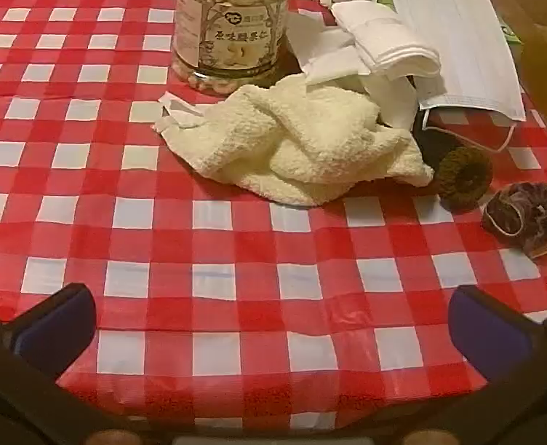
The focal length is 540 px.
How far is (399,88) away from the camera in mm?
387

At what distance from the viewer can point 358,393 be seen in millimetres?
312

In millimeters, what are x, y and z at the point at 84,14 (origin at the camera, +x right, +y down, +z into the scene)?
(-206, -221, 534)

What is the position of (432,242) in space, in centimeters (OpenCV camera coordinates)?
(11.5, 1.6, 38.5)

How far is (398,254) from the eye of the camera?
37.5 centimetres

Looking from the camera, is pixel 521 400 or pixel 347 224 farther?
pixel 347 224

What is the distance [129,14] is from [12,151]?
0.229 metres

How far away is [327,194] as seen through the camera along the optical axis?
0.390 metres

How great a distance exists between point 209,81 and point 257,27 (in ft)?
0.217

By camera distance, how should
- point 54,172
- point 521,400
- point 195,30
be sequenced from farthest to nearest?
point 195,30 > point 54,172 > point 521,400

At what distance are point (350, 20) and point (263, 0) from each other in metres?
0.072

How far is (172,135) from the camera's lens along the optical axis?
413mm

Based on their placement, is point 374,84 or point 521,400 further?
point 374,84

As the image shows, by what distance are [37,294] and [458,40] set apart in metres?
0.370

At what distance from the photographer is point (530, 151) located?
0.456m

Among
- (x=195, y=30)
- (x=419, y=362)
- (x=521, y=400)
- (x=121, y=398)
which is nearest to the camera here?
(x=521, y=400)

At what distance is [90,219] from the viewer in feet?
1.195

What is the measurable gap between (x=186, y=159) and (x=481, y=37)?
26.4 centimetres

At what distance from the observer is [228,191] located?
0.399 meters

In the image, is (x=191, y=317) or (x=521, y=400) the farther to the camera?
(x=191, y=317)

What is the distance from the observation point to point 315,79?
407mm

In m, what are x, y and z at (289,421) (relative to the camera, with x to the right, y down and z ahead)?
(0.009, 0.115, 0.300)
